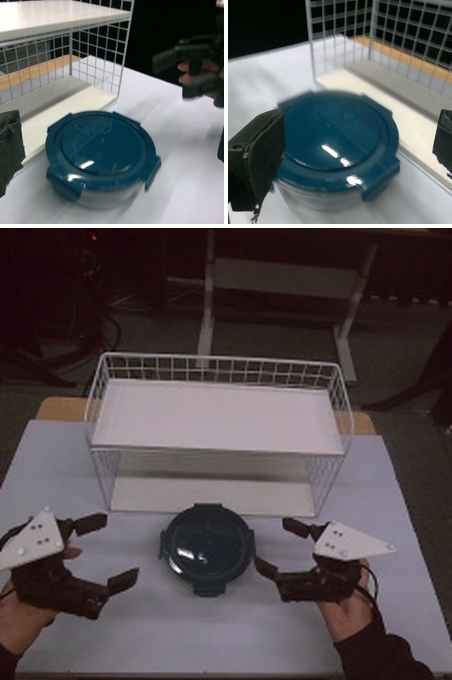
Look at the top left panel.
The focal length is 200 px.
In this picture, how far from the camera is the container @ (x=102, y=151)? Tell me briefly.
It's 10.2 inches away.
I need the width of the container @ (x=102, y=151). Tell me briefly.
It measures about 5.5 inches.
